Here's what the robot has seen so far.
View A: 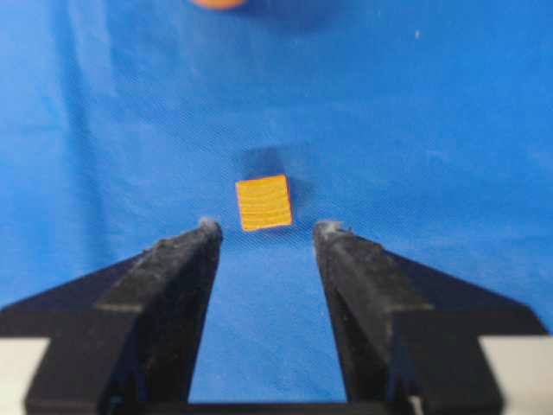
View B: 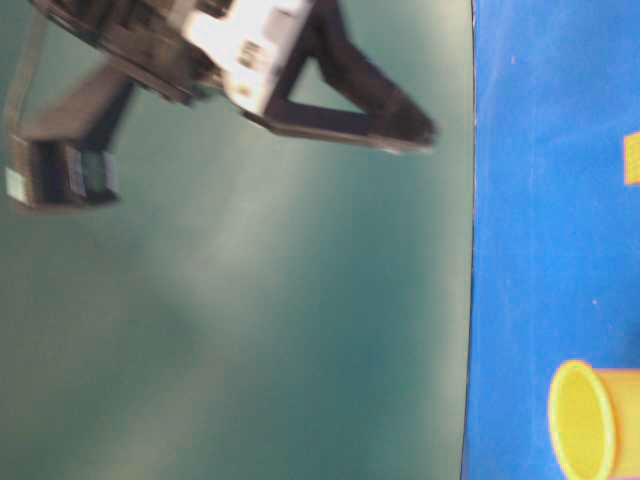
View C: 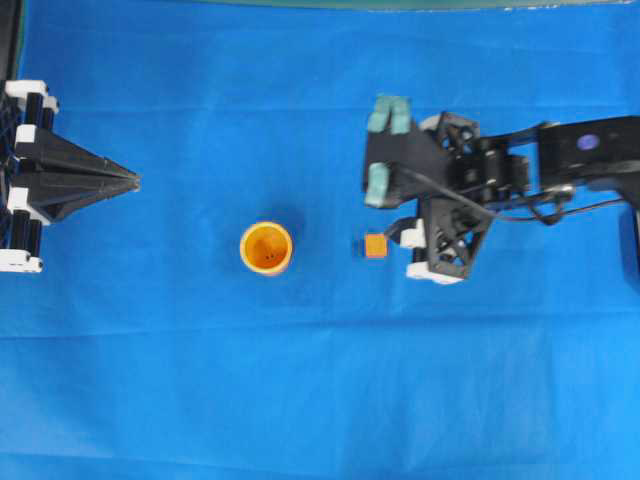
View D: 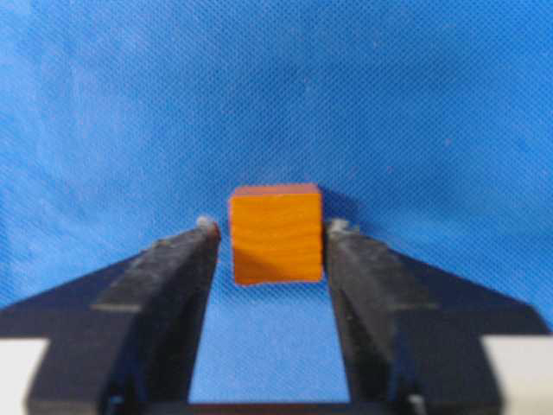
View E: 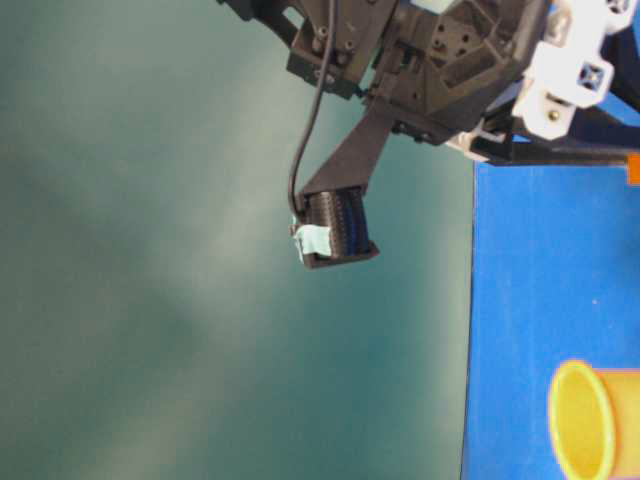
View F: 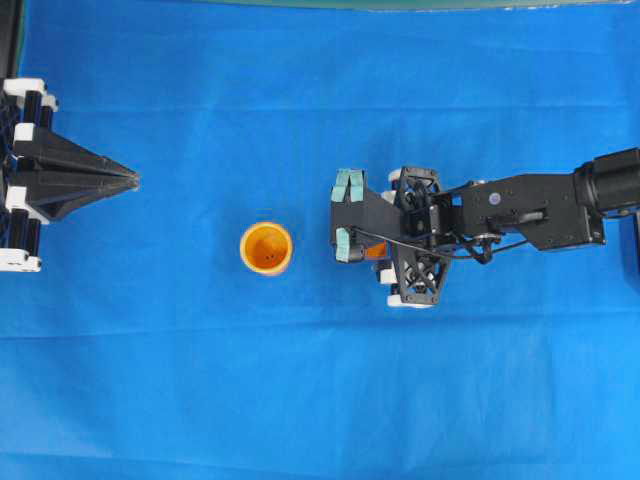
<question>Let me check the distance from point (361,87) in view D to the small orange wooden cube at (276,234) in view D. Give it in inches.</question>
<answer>2</answer>
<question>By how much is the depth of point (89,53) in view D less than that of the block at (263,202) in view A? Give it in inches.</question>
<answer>4</answer>
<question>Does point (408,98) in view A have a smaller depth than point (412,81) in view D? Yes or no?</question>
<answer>no</answer>
